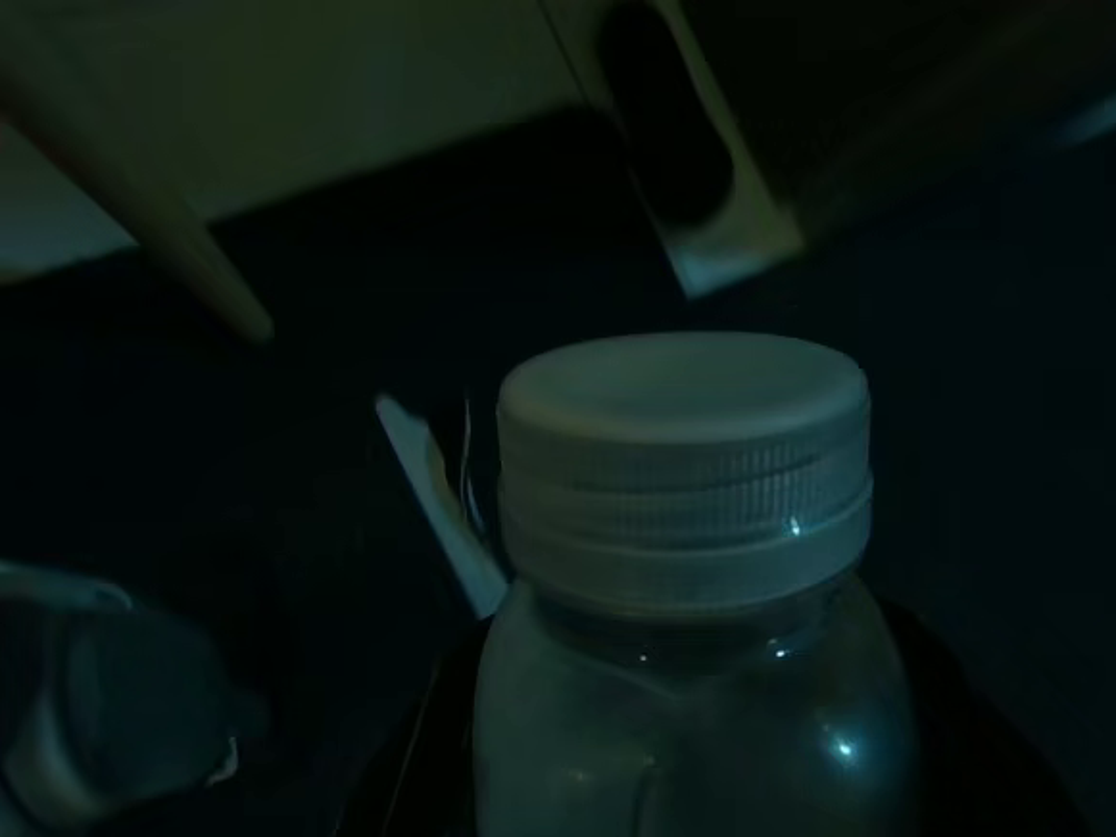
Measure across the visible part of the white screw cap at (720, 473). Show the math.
Actual size: about 3.6 cm
Endpoints: (499, 479), (870, 470)
Apparent size = sqrt((870 - 499)^2 + (479 - 470)^2) = 371 px
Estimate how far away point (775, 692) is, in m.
0.069
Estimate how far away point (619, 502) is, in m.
0.064
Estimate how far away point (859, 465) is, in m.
0.074
